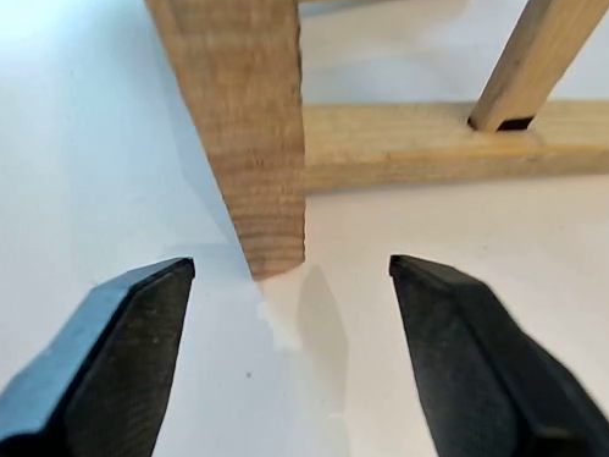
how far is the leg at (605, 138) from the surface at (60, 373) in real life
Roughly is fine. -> 22 centimetres
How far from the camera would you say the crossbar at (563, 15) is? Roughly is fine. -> 13 centimetres
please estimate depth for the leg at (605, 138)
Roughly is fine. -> 17 centimetres
